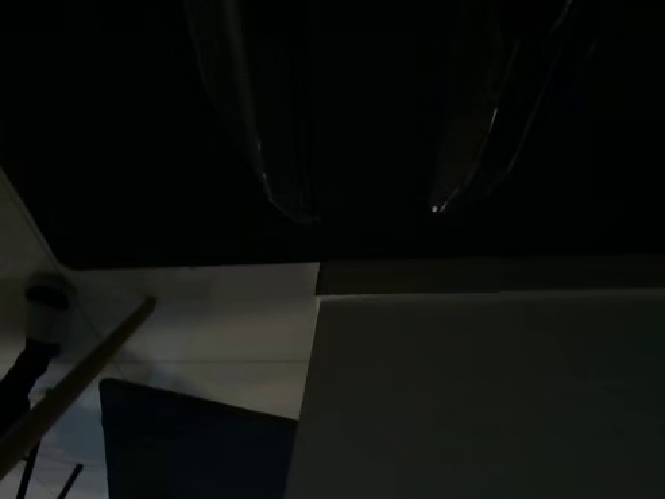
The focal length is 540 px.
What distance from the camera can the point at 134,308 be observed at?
1137mm

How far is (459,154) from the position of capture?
0.09 metres

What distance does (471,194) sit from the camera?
0.09m

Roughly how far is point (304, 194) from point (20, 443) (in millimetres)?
896

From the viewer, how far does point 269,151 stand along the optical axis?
0.08 metres

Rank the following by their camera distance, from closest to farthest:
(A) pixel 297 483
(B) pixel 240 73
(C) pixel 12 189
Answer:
(B) pixel 240 73 → (A) pixel 297 483 → (C) pixel 12 189

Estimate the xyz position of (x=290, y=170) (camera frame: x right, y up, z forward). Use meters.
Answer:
(-0.006, 0.012, 0.083)

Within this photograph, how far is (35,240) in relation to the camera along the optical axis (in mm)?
1038

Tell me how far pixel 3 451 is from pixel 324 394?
47.9cm

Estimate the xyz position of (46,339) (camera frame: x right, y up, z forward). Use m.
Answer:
(-0.627, -0.196, 1.151)

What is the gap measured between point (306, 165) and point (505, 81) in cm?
3.1

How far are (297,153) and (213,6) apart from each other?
0.081ft

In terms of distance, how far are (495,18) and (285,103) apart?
0.03 m

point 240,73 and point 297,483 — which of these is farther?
point 297,483

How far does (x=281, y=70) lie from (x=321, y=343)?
0.83m

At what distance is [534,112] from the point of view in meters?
0.07

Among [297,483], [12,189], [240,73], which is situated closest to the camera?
[240,73]

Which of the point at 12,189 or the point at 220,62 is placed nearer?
the point at 220,62

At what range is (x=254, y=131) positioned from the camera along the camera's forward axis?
2.97 inches

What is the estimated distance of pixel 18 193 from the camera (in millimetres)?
966

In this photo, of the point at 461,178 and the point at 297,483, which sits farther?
the point at 297,483

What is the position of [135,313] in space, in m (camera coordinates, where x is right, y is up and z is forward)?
(-0.403, -0.131, 1.082)

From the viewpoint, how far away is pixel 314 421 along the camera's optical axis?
0.77 m
